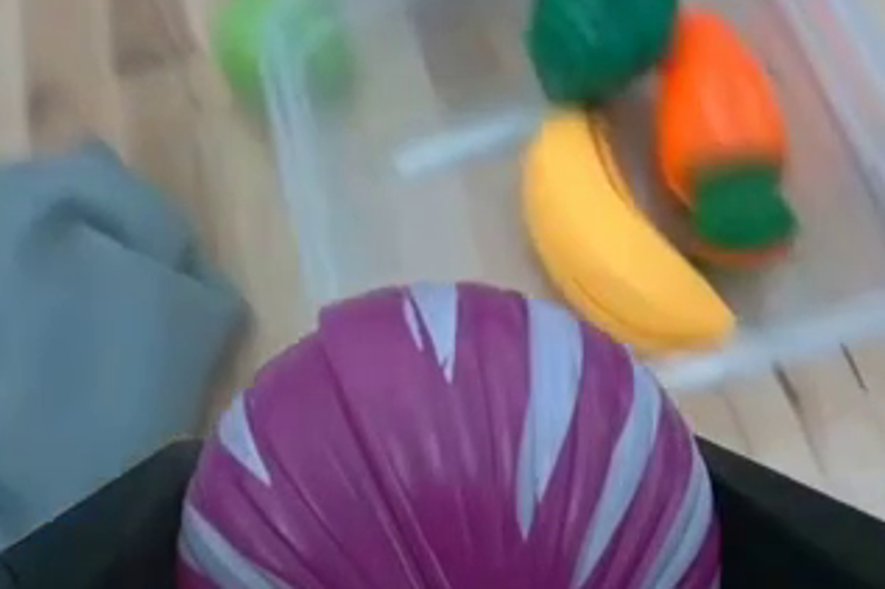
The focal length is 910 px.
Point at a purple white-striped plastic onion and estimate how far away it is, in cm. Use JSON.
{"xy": [448, 540], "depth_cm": 7.1}
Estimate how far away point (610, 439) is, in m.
0.07
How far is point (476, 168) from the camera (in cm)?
33.8
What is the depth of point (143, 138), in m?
0.38
